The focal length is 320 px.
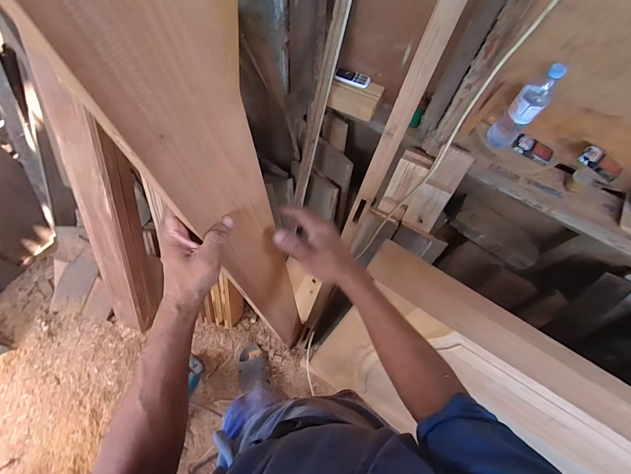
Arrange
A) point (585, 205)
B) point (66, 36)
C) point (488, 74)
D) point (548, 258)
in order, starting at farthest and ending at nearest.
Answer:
point (548, 258)
point (585, 205)
point (488, 74)
point (66, 36)

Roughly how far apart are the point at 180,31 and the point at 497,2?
0.64 meters

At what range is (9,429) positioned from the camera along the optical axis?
3.635 ft

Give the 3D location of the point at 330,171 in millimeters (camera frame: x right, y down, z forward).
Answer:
(56, -240, 1167)

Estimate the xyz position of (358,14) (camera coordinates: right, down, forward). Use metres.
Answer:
(0.112, -0.583, 0.832)

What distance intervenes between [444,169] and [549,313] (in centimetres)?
69.0

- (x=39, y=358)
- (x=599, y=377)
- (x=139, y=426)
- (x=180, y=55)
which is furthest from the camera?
(x=39, y=358)

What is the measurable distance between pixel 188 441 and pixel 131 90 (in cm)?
135.7

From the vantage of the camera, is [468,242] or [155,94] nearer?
[155,94]

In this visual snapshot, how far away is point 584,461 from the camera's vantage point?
71.4 centimetres

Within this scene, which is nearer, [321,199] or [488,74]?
[488,74]

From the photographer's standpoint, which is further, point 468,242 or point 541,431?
point 468,242

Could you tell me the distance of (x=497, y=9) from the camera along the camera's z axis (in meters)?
0.60

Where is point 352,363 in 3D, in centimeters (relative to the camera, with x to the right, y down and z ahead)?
(12.2, 41.7, 104.5)

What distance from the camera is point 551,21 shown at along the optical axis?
26.76 inches

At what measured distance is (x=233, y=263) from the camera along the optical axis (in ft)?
1.52

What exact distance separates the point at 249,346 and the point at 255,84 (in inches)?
39.84

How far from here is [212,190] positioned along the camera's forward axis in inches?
12.85

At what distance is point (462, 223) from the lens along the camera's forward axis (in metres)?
1.09

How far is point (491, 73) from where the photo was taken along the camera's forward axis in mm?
680

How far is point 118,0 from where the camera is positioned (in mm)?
169

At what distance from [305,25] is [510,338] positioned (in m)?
0.88

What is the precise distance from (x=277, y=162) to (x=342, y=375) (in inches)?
33.39
